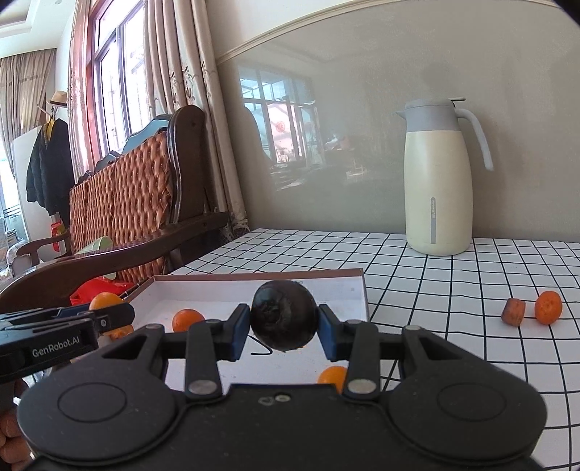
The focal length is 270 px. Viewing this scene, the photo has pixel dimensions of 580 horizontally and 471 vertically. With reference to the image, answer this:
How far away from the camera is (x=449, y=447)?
0.033m

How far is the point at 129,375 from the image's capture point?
54 mm

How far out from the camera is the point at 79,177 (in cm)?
154.7

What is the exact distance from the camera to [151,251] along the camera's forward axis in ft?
1.875

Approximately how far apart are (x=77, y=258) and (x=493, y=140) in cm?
86.8

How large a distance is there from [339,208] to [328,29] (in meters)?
0.460

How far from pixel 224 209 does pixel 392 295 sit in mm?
587

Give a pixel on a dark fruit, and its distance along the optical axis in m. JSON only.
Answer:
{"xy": [282, 316], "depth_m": 0.129}

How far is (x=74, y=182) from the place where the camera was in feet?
5.434

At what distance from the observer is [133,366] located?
0.192 feet

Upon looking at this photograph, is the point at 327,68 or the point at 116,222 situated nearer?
the point at 327,68

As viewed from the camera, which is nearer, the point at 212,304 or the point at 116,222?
the point at 212,304

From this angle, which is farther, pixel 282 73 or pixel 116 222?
pixel 116 222

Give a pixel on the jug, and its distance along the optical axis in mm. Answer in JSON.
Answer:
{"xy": [436, 178], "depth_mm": 380}

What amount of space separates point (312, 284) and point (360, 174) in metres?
0.355

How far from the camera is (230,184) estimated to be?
77.6cm

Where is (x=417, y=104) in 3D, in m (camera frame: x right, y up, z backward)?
(0.222, 0.235, -0.364)

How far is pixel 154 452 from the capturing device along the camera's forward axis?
35mm

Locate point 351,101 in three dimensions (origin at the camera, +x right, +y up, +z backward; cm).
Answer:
(15.4, 32.9, -54.2)

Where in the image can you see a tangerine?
(547, 307)
